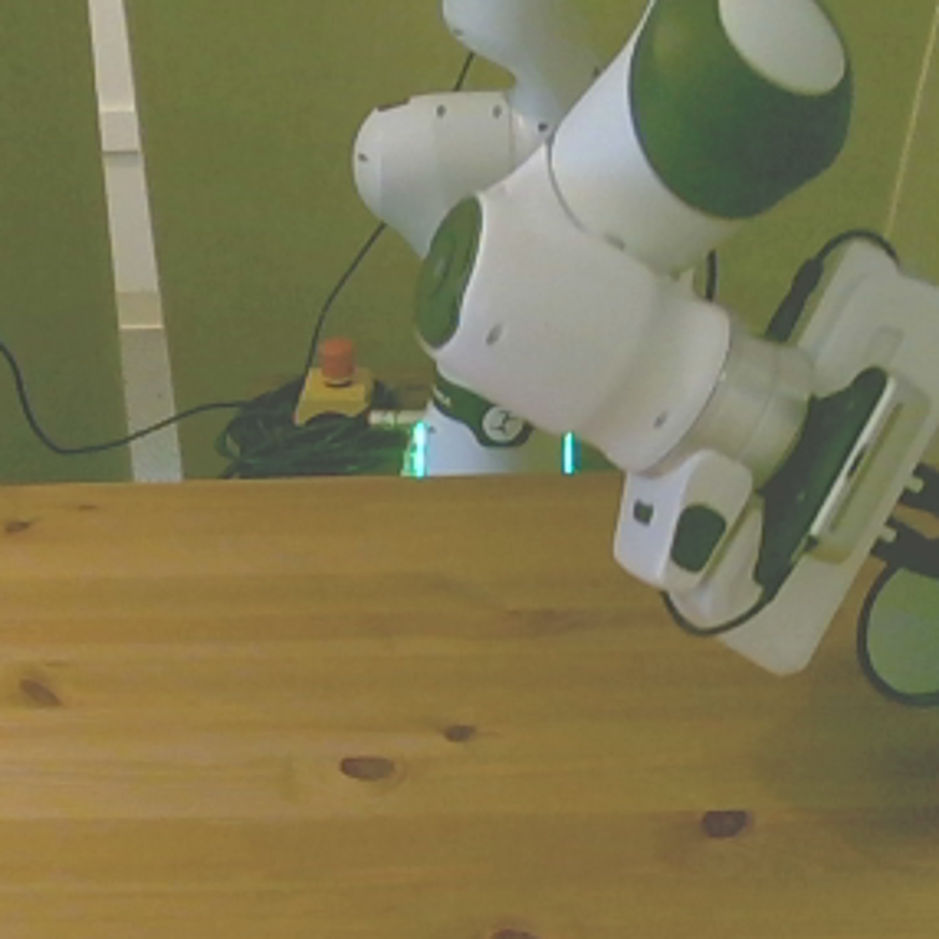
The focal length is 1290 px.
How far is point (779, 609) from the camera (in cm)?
62.3
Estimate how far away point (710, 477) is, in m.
0.58
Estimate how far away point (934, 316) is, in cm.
60.4
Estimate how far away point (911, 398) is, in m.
0.61
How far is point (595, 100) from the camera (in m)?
0.58
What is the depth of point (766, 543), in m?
0.62
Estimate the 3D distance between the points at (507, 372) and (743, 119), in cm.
13.8
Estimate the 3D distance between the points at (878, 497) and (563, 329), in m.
0.19
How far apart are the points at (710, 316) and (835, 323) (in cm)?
6.7
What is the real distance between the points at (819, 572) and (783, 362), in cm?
10.8
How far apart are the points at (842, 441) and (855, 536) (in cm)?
4.7
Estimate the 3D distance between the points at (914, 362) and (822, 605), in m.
0.12
